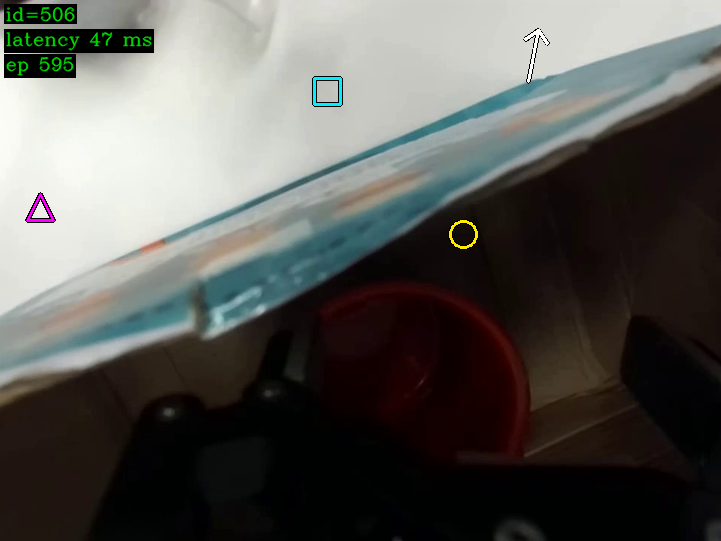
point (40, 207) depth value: 0.251 m.
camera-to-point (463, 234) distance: 0.257 m.
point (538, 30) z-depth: 0.255 m.
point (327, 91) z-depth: 0.253 m.
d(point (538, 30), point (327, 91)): 0.102 m.
